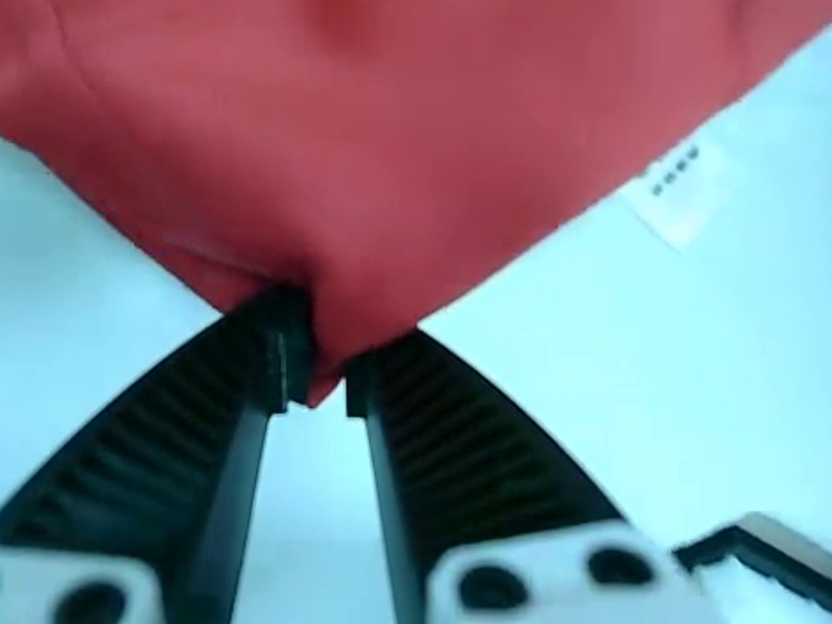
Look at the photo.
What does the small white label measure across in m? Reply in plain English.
0.02 m
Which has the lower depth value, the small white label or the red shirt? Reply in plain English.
Closer: the red shirt
